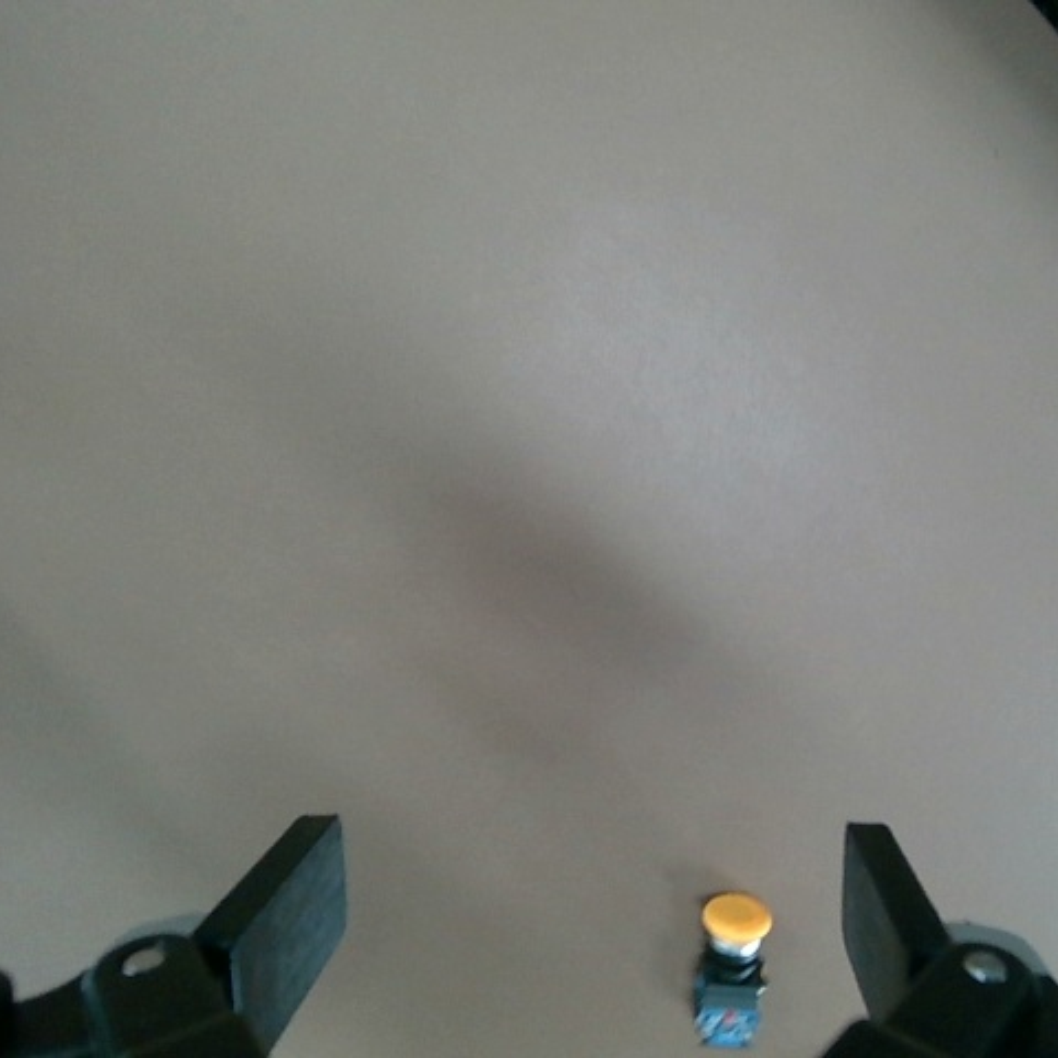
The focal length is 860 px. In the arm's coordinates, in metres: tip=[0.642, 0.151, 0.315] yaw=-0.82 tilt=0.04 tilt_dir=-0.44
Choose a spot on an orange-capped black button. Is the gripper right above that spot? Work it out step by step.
Orange-capped black button: pixel (735, 955)
Where the gripper would land: (614, 581)
Gap right in the image: about 0.065 m
Gap up in the image: about -0.211 m
Image right, in the arm's axes = (cos(yaw), sin(yaw)) = (cos(-0.82), sin(-0.82)) = (0.682, -0.731)
Image up, in the arm's axes = (-sin(yaw), cos(yaw)) = (0.731, 0.682)
Move = gap right * image right + gap up * image up = 0.065 * (0.682, -0.731) + (-0.211) * (0.731, 0.682) = (-0.110, -0.191) m
Goal = tip + move = (0.642, 0.151) + (-0.110, -0.191) = (0.532, -0.040) m
Length of the move = sqrt((-0.110)^2 + (-0.191)^2) = 0.220 m
Lined up (within 0.02 m)? 0.220 >= 0.02, so no
